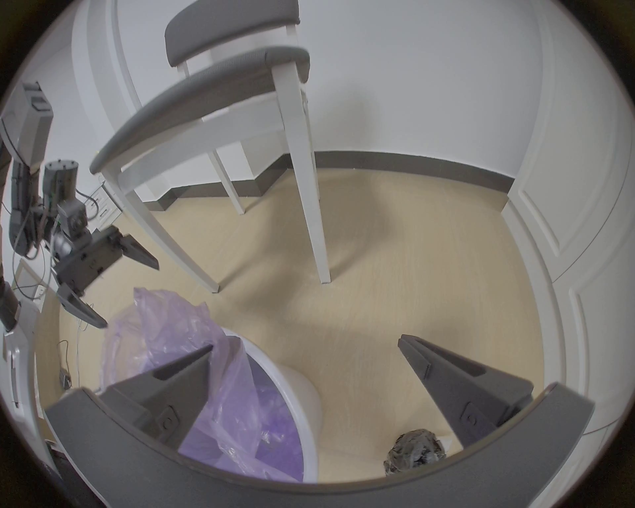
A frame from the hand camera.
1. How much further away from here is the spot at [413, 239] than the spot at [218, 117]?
approx. 33.3 centimeters
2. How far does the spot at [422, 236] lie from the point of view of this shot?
approx. 47.7 centimeters
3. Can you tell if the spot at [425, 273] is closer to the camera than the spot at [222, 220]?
yep
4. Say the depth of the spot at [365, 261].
approx. 45.7 centimeters
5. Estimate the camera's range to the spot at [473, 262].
approx. 39.2 centimeters
